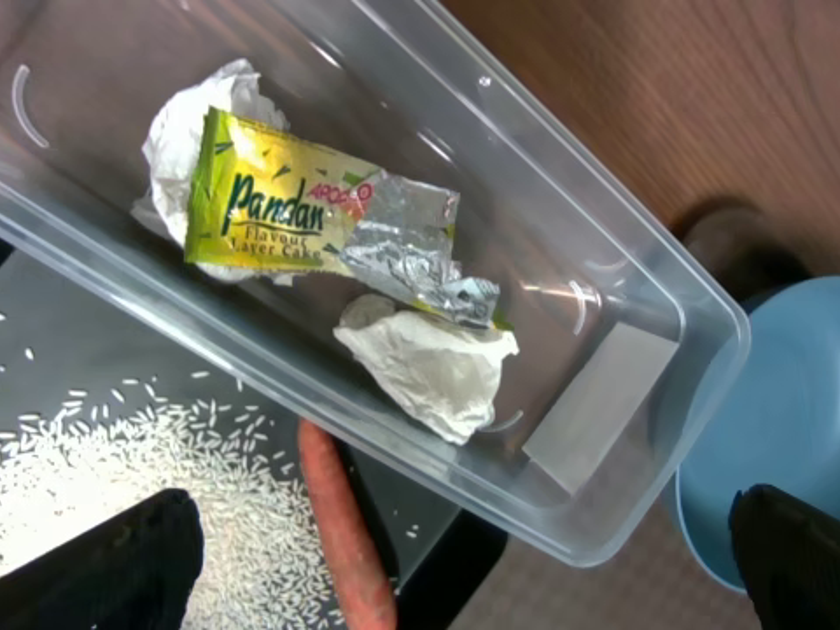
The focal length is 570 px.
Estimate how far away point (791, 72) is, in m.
0.36
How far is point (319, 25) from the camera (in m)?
0.26
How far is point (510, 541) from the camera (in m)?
0.34
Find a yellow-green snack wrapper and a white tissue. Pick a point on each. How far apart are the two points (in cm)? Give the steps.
Yellow-green snack wrapper: pixel (280, 191), depth: about 22.3 cm
White tissue: pixel (433, 359), depth: about 26.3 cm
Difference across the image: about 9.0 cm
Depth difference = 26.3 - 22.3 = 4.0 cm
Straight-line distance = sqrt(difference across the image^2 + depth difference^2) = sqrt(9.0^2 + 4.0^2) = 9.8 cm
